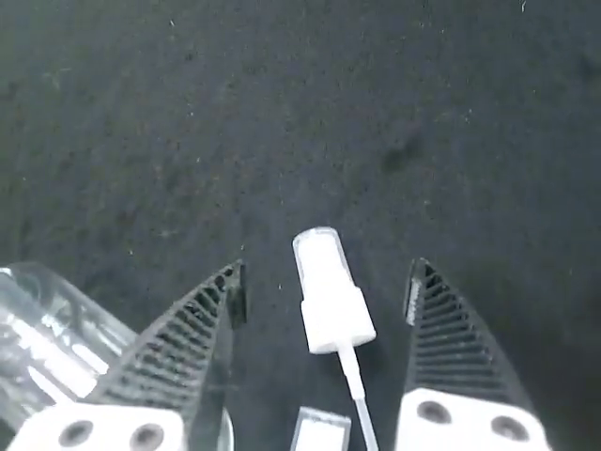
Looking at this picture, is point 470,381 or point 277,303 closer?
point 470,381

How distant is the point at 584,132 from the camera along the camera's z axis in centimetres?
18.2

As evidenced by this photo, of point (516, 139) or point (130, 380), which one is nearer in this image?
point (130, 380)

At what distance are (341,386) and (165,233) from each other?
0.096m

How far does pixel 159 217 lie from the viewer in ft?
0.620

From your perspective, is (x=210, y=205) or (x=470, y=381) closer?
(x=470, y=381)

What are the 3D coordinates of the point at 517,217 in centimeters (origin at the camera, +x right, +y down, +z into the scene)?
(8.9, -0.1, 17.1)

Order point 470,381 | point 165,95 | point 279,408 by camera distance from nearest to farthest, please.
point 470,381
point 279,408
point 165,95

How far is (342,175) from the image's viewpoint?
7.34 inches

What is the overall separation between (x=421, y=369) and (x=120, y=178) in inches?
6.36

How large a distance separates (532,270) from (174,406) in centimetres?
14.0

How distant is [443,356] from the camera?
0.302 ft

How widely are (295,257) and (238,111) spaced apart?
0.079 m

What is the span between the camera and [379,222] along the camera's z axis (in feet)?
0.579

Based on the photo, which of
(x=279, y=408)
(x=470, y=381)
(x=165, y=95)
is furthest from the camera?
(x=165, y=95)

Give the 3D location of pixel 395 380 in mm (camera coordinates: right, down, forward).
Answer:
(36, 57, 152)

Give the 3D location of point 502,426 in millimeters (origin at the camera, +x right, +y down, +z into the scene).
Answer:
(36, 36, 75)

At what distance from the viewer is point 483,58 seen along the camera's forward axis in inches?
7.95

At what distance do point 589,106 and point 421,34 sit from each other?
82mm

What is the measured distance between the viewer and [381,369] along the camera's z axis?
154mm

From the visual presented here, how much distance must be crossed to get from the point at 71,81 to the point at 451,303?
8.50 inches

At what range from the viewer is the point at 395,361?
0.505ft

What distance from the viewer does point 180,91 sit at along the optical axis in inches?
8.40
